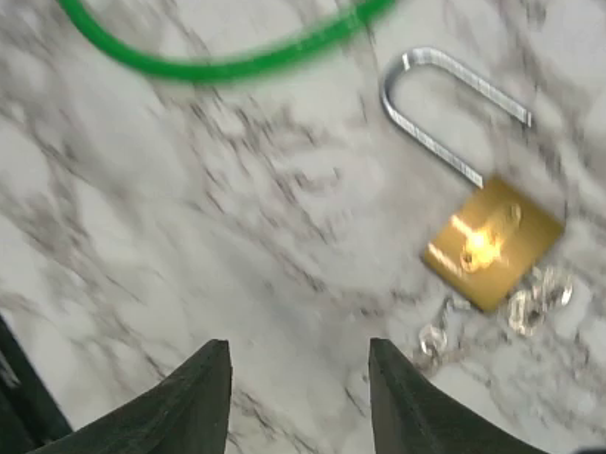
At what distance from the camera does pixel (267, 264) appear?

326 millimeters

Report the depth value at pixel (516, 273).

271 millimeters

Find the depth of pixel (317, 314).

312 millimeters

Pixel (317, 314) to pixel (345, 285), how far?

22 millimeters

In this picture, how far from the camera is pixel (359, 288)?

308 millimeters

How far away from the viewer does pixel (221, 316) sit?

328 millimeters

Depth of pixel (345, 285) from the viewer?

311 millimeters

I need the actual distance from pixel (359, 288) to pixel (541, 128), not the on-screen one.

125 millimeters

